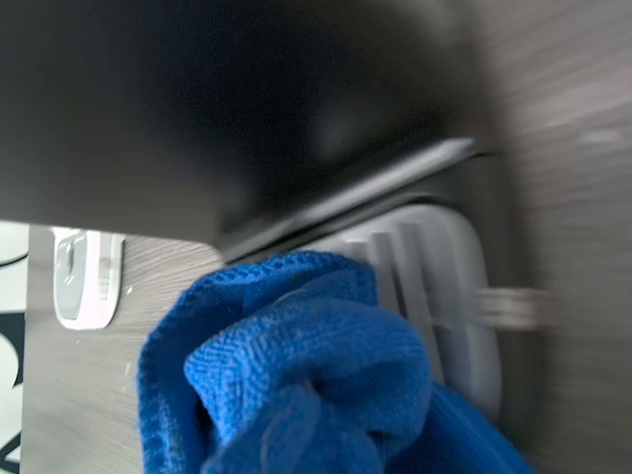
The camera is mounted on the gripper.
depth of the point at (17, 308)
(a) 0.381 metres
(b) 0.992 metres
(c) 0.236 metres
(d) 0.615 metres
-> (d) 0.615 metres
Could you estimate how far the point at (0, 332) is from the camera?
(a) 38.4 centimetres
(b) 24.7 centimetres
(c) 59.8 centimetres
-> (c) 59.8 centimetres
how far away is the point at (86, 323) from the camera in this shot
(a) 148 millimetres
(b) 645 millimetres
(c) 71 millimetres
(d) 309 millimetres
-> (d) 309 millimetres
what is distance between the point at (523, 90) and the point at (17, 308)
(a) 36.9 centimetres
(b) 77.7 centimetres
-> (b) 77.7 centimetres
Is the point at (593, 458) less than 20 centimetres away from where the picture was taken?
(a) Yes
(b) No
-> (a) Yes
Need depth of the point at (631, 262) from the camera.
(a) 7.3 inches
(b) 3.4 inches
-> (b) 3.4 inches
